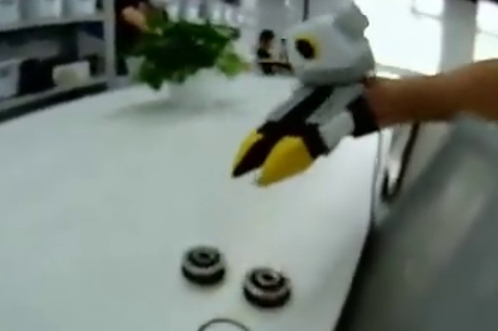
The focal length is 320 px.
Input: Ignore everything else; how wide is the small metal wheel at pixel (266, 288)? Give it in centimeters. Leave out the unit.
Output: 4.1
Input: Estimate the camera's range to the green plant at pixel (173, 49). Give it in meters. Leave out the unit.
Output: 0.797
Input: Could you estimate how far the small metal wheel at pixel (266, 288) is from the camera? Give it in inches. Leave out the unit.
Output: 10.6
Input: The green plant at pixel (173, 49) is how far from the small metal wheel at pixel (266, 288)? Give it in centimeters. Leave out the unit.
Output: 76.4
